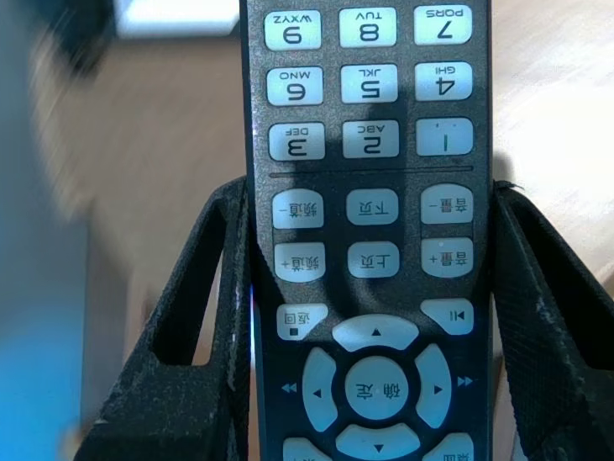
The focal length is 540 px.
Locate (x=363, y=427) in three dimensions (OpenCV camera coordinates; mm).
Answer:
(11, 39, 108)

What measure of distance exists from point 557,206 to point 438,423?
0.643ft

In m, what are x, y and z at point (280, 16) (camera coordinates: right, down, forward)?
(-0.005, -0.041, 0.102)

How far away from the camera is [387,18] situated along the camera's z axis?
101 millimetres

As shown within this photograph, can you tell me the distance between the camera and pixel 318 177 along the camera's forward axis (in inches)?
4.19

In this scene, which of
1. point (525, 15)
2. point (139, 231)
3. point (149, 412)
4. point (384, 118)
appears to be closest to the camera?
point (149, 412)

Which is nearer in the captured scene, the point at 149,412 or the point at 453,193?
the point at 149,412

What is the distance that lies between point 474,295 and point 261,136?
0.052 meters

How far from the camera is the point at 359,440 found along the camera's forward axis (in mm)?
108

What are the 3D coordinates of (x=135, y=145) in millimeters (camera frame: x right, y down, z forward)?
(-113, -56, 352)

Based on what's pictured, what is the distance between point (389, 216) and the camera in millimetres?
106

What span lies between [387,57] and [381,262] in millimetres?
39

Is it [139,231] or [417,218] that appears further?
[139,231]

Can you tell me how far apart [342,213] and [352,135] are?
15 millimetres

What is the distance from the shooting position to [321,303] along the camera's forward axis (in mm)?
108

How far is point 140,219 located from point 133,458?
0.305m

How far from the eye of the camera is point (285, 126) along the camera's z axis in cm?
10.5

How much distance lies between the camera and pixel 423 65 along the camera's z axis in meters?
0.103

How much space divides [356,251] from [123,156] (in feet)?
0.943

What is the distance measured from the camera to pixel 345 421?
0.108m

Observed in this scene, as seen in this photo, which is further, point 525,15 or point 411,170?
point 525,15

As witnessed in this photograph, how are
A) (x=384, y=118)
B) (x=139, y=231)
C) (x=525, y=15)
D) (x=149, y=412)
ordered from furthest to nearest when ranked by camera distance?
(x=139, y=231), (x=525, y=15), (x=384, y=118), (x=149, y=412)

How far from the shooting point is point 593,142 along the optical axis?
26.2cm
